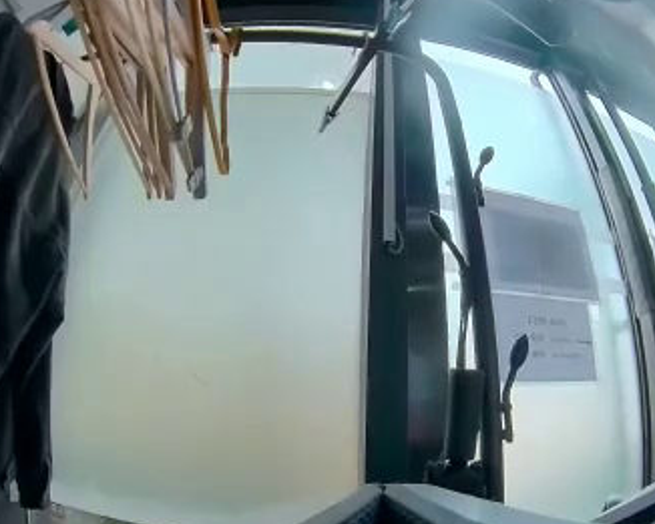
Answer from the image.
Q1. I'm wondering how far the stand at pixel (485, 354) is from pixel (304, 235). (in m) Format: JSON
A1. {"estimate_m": 0.519}

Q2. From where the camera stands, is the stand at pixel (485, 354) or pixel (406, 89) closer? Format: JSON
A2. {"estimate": "stand at pixel (485, 354)"}

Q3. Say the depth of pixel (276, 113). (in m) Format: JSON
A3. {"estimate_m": 0.917}

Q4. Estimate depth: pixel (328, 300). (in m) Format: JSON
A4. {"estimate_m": 0.642}

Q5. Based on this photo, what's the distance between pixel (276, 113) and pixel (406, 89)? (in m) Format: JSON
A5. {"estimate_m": 0.404}

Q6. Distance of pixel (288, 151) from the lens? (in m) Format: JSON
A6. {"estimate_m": 0.839}

